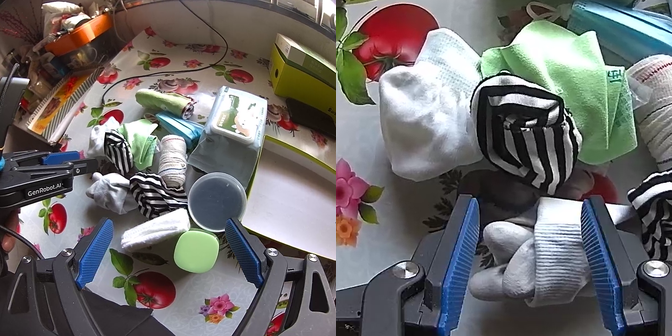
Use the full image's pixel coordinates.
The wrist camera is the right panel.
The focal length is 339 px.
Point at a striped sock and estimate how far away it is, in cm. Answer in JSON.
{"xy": [524, 135], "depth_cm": 16.8}
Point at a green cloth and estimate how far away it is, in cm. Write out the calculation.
Pixel: (574, 86)
Endpoints: (516, 35), (636, 138)
Size in the image = √((636 − 516)² + (138 − 35)²) = 158 px
True size ≈ 9.6 cm
Depth = focal length × true size / size in the image = 339 × 9.6 / 158 = 20.6 cm
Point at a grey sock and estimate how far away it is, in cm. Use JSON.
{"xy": [541, 256], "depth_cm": 15.7}
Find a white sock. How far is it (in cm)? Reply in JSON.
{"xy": [425, 119], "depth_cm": 17.4}
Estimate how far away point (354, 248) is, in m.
0.188
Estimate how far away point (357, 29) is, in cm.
23.4
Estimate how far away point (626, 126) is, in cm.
19.4
